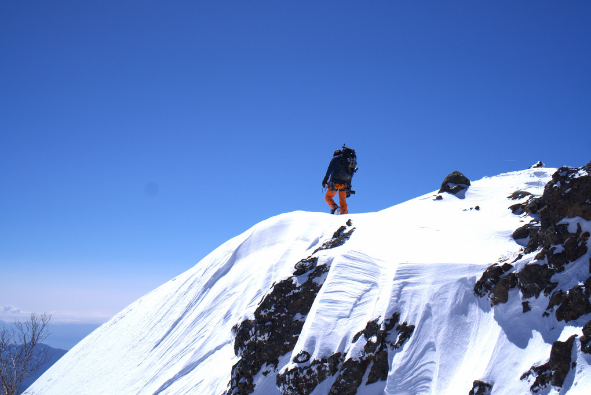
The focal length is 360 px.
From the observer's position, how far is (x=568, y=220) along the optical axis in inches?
218

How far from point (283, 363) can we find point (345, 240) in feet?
11.6

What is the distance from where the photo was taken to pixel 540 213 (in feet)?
20.4

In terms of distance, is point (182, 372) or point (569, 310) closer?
point (569, 310)

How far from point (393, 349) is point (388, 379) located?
48cm

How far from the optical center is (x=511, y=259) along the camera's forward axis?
19.9 ft

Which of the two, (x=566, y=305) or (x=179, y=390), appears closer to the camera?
(x=566, y=305)

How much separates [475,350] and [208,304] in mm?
9238

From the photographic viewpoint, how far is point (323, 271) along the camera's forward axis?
8.39 metres

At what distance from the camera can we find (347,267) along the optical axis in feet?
26.1

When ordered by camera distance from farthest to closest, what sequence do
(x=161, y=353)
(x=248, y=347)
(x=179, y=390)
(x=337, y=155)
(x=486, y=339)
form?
(x=337, y=155)
(x=161, y=353)
(x=179, y=390)
(x=248, y=347)
(x=486, y=339)

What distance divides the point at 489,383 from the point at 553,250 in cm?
221

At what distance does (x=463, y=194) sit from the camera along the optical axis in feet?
41.0

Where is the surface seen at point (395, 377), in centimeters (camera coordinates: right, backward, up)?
(154, -555, -277)

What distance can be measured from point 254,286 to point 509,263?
7.29 meters

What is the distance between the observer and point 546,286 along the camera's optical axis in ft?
16.9

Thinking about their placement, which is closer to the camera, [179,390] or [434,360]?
[434,360]

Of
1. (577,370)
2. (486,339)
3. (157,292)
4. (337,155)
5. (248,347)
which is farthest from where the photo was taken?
(157,292)

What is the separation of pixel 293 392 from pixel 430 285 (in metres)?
3.06

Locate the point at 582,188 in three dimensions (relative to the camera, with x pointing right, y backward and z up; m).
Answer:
(4.33, -5.43, 0.13)

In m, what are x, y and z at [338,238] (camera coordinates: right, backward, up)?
(1.17, -9.90, -1.13)

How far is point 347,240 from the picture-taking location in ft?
31.1

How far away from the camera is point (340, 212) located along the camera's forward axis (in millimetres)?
15203
